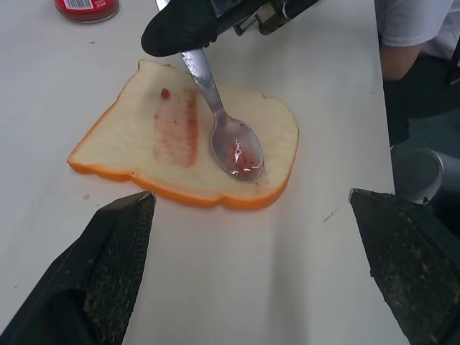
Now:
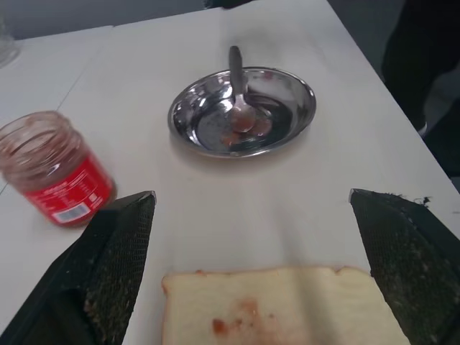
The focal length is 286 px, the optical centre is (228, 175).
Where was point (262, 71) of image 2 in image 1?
out of view
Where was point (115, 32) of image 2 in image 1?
out of view
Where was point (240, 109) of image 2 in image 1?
out of view
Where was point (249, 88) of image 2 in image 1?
out of view
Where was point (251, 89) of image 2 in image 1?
out of view
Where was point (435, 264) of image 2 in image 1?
on the gripper
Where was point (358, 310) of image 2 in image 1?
[270, 108]
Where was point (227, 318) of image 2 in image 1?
[175, 92]
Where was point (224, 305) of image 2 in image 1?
[176, 84]
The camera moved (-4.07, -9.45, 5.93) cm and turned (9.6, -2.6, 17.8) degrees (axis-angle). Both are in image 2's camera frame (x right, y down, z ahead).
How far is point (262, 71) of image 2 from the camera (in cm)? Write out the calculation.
Same point in image 1: out of view, so can't triangulate
Estimated depth: about 30.2 cm
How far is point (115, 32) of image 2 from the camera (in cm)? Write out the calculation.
Same point in image 1: out of view, so can't triangulate
Estimated depth: about 55.6 cm
